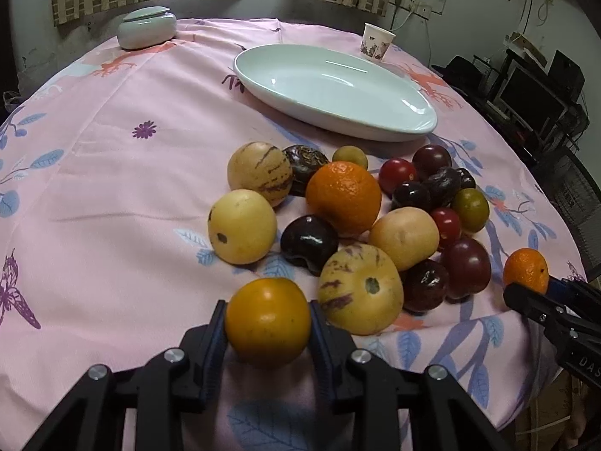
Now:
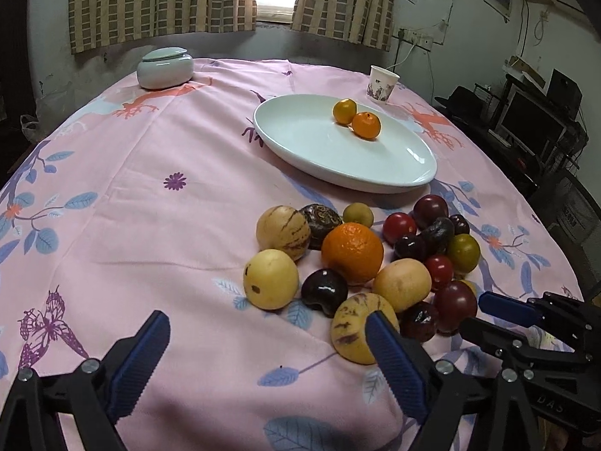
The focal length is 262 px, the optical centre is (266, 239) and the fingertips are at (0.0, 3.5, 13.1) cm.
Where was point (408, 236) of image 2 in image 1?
[409, 183]
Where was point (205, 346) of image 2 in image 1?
[161, 312]
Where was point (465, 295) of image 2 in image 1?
[478, 254]
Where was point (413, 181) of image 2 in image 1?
[412, 128]
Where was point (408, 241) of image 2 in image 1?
[410, 188]
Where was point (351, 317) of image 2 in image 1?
[343, 273]
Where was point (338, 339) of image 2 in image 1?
[325, 302]
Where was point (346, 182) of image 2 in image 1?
[336, 125]
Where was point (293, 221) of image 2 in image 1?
[270, 157]
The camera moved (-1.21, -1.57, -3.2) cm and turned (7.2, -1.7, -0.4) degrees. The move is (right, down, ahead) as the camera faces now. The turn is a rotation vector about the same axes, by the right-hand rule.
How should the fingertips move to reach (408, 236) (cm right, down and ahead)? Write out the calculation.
Same point in image 1: (409, 183)
Lens distortion: too large to triangulate
Depth by eye ≈ 19.4 cm
Right of the camera ≈ 11.7 cm
Down from the camera ≈ -0.3 cm
From the fingertips = (right, down, depth) - fingertips = (11.7, -0.3, 19.4) - (0.0, 3.5, 13.1) = (11.7, -3.8, 6.3) cm
Between the fingers? no
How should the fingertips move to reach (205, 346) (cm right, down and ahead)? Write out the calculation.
Same point in image 1: (161, 312)
Lens distortion: small
With the camera's turn undone = (161, 312) rotated by (-7.2, 1.7, 0.4) degrees = (165, 347)
Shift in x = 165 - 205 = -40 px
Pixels from centre = 165 - 266 = -101 px
Depth = (focal length * move right - pixels from centre * move ahead) / shift = (262 * (-1.21) - (-101) * (-3.2)) / (-40) = (-317.02 - 323.2) / (-40) = -640.22 / (-40) = 16.0 cm
Right of the camera ≈ -4.1 cm
Down from the camera ≈ 7.0 cm
From the fingertips = (right, down, depth) - fingertips = (-4.1, 7.0, 16.0) - (0.0, 3.5, 13.1) = (-4.1, 3.5, 2.9) cm
Between the fingers? no
